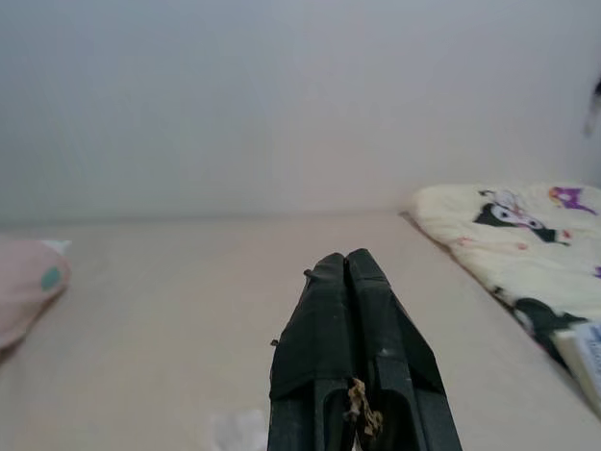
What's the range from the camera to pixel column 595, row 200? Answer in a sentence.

Measured from the camera, pixel column 595, row 200 is 1.058 meters away.

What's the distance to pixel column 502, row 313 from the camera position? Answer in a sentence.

The depth at pixel column 502, row 313 is 0.727 meters.

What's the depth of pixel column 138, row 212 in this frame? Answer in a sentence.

The distance between the lens and pixel column 138, row 212 is 0.982 meters.

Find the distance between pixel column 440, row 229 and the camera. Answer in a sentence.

By my estimate, pixel column 440, row 229 is 0.925 meters from the camera.

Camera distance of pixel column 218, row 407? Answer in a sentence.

The depth at pixel column 218, row 407 is 0.528 meters.

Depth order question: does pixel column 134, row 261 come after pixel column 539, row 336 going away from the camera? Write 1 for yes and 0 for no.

1

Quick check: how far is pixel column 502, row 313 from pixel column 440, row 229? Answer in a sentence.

Pixel column 440, row 229 lies at a distance from pixel column 502, row 313 of about 0.255 meters.

